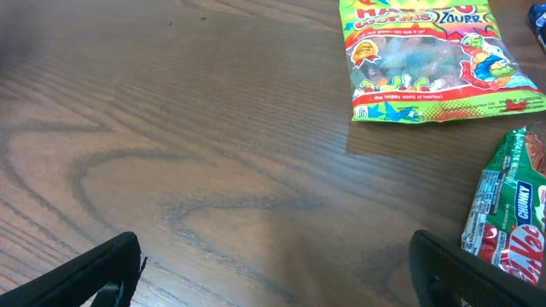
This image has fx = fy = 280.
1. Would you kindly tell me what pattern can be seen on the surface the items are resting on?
The surface has a wood-grain pattern with darker, curving lines.
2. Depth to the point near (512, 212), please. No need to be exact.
16 cm
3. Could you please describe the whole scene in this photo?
A brown wooden surface fills most of the view, with a brightly coloured, partly see-through bag of what look like sweets near the top right. A green and red wrapped snack lies at the right edge, and a small part of a dark blue item shows in the top right corner. Two black gripper fingers reach in from the bottom of the photo.
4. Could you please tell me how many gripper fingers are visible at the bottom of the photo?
Two gripper fingers are visible.
